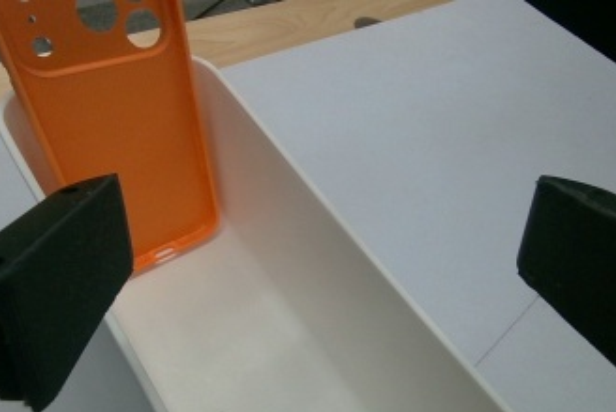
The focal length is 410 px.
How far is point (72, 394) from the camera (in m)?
0.193
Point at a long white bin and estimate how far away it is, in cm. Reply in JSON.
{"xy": [295, 311], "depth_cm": 23.2}
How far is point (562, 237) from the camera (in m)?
0.080
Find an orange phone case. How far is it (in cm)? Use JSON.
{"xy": [121, 123], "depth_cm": 19.4}
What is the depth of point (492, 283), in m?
0.282
